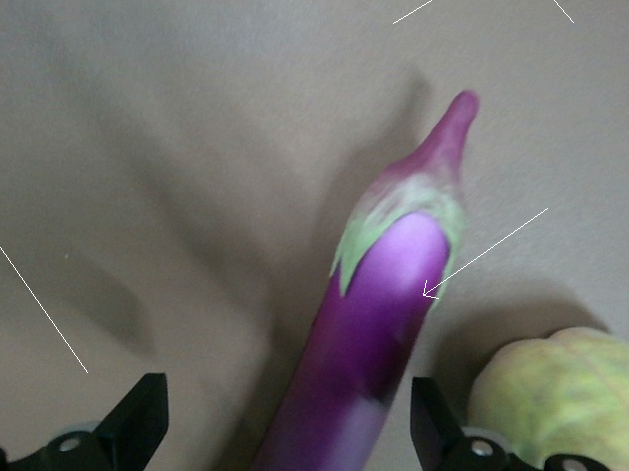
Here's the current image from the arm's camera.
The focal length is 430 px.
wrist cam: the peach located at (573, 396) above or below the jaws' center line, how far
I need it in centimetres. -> up: 1.3
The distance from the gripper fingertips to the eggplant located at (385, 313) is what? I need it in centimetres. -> 6.0
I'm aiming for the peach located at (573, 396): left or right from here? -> right
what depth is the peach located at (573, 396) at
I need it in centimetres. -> 14.1
